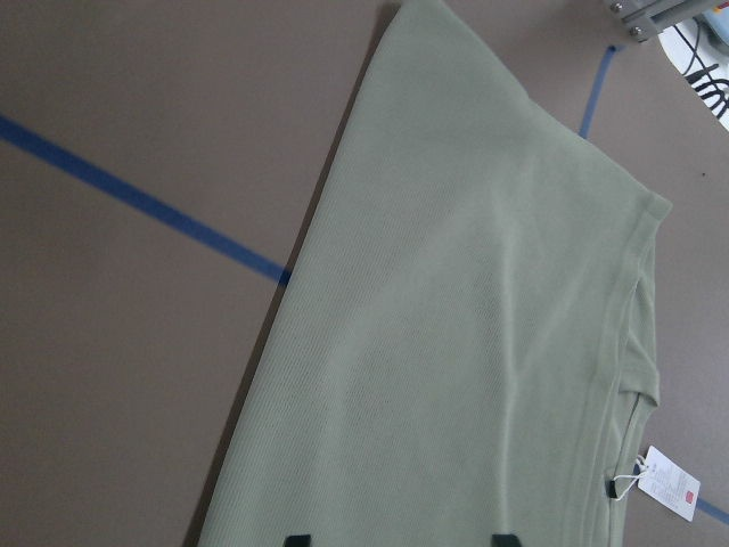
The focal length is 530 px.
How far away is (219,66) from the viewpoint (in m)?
0.293

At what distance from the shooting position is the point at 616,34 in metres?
0.490

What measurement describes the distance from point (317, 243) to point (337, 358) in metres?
0.068

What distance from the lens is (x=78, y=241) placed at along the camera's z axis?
25.1 cm

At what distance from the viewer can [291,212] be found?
1.013 ft

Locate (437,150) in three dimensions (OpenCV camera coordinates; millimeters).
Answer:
(50, -87, 367)

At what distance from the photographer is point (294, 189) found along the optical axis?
311mm

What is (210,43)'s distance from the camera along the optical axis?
0.291m

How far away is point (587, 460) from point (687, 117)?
372 millimetres

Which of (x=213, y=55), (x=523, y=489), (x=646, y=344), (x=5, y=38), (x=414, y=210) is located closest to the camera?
(x=5, y=38)

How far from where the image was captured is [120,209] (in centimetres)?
26.2

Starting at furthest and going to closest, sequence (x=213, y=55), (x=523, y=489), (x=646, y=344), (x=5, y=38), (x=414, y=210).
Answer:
1. (x=646, y=344)
2. (x=523, y=489)
3. (x=414, y=210)
4. (x=213, y=55)
5. (x=5, y=38)

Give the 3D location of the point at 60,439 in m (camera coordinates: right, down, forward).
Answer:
(-0.139, 0.074, 0.241)

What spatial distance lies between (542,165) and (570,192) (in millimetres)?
37

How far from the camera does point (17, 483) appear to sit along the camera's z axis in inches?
9.10

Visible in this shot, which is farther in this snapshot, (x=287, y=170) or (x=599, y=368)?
(x=599, y=368)

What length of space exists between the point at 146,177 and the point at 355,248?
0.123 metres

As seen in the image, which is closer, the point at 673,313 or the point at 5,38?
the point at 5,38

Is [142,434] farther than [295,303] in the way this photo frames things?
No

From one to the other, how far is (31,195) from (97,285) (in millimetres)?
50

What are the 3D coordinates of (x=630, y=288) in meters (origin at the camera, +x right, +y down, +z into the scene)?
(0.238, 0.011, 0.474)

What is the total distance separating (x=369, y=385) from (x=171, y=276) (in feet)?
0.430

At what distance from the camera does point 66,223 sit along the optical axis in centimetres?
24.9
